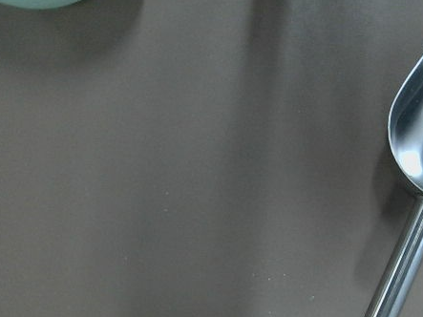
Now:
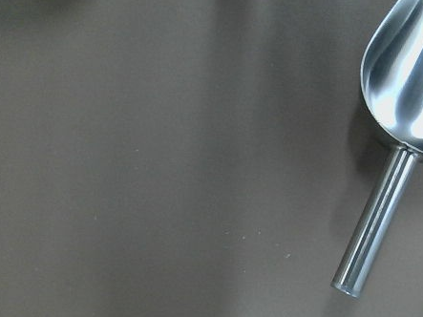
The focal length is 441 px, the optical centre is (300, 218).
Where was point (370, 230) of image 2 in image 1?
[396, 281]
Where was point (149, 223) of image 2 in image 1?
[177, 264]
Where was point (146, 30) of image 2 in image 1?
[177, 76]
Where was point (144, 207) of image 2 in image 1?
[173, 248]
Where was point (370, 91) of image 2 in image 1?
[397, 139]
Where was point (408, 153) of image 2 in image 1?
out of view
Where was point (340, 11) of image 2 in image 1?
[366, 58]
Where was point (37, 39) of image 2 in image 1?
[73, 85]
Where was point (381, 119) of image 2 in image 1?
[407, 169]
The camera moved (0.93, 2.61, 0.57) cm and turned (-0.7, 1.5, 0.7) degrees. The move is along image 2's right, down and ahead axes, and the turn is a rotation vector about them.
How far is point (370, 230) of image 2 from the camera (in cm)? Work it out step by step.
In image 1: (396, 281)
Lens distortion: small
With the camera's turn undone = (396, 281) rotated by (0.7, -1.5, -0.7) degrees = (385, 274)
Disparity in y = 274 − 230 = 44 px
Pixels from centre = 274 − 218 = 56 px
Depth = (focal length × move down − pixels from centre × move ahead) ÷ disparity = (441 × 2.61 − 56 × 0.57) ÷ 44 = (1151.01 − 31.92) ÷ 44 = 1119.09 ÷ 44 = 25.4 cm
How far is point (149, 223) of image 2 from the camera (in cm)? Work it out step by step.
In image 1: (177, 264)
Lens distortion: small
With the camera's turn undone = (177, 264) rotated by (0.7, -1.5, -0.7) degrees = (165, 260)
Disparity in y = 260 − 223 = 37 px
Pixels from centre = 260 − 218 = 42 px
Depth = (focal length × move down − pixels from centre × move ahead) ÷ disparity = (441 × 2.61 − 42 × 0.57) ÷ 37 = (1151.01 − 23.94) ÷ 37 = 1127.07 ÷ 37 = 30.5 cm
